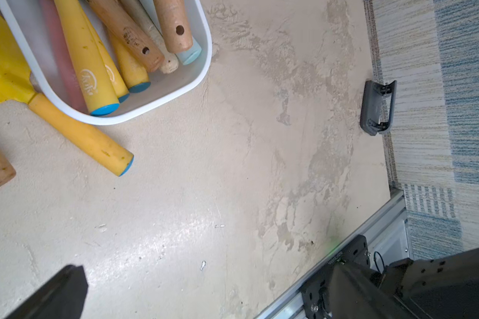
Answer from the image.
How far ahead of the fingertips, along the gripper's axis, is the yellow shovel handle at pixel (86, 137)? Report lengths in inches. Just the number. 5.8
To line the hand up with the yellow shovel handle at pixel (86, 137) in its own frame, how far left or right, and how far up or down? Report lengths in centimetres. left by 11.2, down by 2.4
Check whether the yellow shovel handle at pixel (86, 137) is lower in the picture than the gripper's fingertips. no
